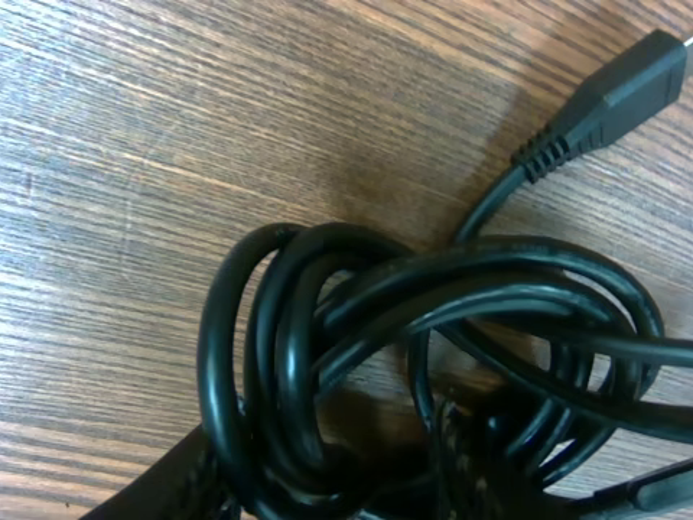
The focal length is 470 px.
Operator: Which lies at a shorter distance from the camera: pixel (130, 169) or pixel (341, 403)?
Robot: Pixel (130, 169).
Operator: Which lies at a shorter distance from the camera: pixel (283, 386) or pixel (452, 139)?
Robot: Pixel (283, 386).
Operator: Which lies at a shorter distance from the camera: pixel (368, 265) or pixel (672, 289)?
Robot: Pixel (368, 265).
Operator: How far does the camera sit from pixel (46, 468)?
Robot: Approx. 12.4 centimetres.
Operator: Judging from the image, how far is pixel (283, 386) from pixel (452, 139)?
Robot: Approx. 7.7 centimetres.
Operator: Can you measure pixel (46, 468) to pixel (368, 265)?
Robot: Approx. 10.3 centimetres.
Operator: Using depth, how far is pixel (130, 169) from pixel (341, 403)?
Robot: Approx. 8.5 centimetres.
